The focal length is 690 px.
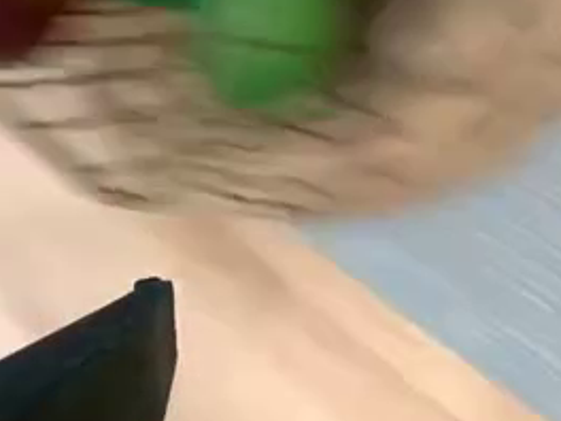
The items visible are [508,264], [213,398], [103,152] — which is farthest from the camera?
[103,152]

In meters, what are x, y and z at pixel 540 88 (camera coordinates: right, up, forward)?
(0.098, 0.046, 0.249)

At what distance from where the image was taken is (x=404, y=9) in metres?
0.28

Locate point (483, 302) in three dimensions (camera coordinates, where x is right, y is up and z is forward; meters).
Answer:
(0.085, -0.039, 0.280)

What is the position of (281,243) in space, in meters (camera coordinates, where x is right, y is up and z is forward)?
(0.002, -0.016, 0.340)

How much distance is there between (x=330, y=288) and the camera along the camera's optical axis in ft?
1.07

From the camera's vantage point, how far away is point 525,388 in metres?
0.27

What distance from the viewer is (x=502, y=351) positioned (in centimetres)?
27.7

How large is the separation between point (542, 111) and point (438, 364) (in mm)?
118

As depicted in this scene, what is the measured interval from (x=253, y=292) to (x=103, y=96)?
0.486ft

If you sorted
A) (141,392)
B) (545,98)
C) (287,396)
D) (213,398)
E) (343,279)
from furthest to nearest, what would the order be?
1. (213,398)
2. (287,396)
3. (343,279)
4. (545,98)
5. (141,392)

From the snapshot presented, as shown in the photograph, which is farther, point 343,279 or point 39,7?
point 343,279

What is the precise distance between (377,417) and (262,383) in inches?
2.60

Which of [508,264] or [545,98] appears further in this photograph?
[508,264]

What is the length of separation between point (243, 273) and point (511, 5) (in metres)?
0.18

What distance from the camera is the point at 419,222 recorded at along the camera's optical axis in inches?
11.60

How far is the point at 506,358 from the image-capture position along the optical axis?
0.28 m

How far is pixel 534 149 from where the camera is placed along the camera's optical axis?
25.5 centimetres

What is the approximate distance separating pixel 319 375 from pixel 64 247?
192 millimetres

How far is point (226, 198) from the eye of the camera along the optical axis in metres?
0.35

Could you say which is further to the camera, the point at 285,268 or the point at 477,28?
the point at 285,268

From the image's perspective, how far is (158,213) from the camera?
390 mm

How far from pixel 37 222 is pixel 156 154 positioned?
0.12 meters
